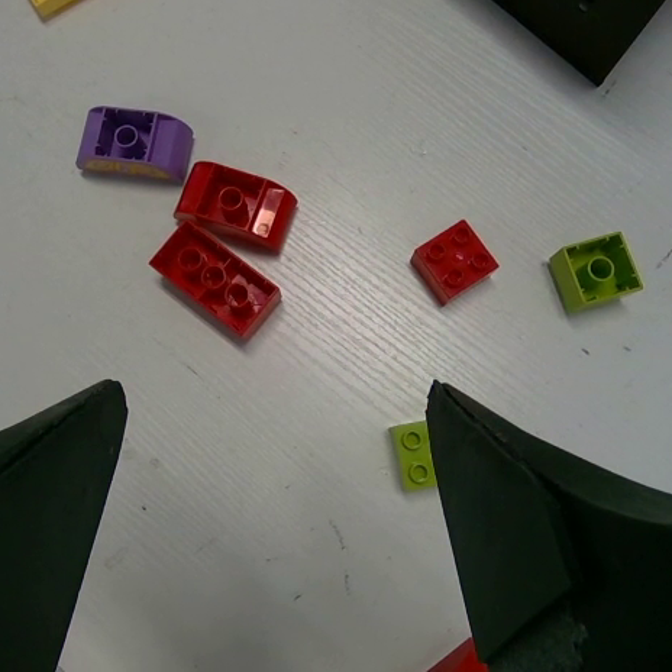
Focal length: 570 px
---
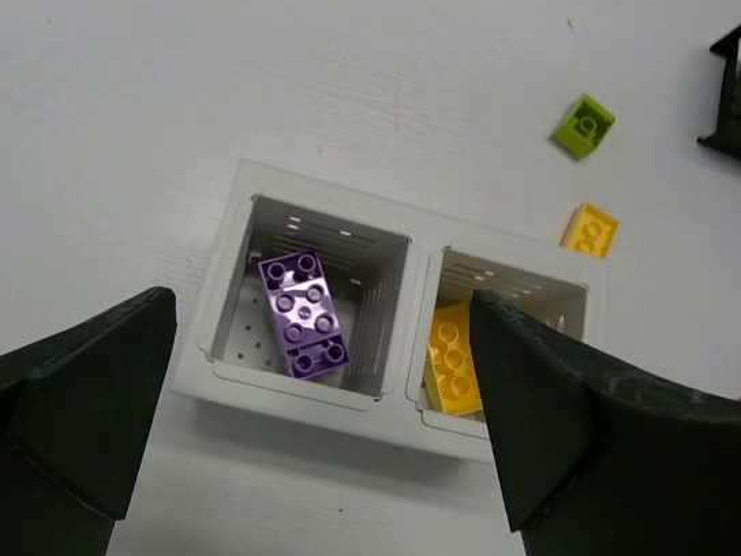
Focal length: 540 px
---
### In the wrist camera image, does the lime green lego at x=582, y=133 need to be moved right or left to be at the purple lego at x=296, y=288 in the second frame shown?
left

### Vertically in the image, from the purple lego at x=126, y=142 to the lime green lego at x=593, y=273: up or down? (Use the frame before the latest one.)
down

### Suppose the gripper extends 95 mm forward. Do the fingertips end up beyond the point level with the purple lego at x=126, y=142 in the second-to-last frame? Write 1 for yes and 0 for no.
0

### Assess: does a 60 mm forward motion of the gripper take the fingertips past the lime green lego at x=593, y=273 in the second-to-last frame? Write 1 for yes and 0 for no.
0

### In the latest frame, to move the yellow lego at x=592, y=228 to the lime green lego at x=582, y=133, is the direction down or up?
up

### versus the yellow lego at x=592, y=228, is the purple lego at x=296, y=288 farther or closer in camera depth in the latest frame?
closer

